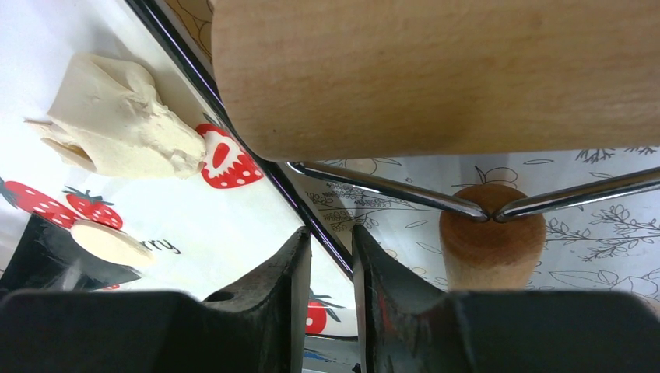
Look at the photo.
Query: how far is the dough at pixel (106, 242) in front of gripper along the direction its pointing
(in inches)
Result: 1.4 inches.
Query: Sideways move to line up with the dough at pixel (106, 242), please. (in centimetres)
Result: Left by 15.4 centimetres.
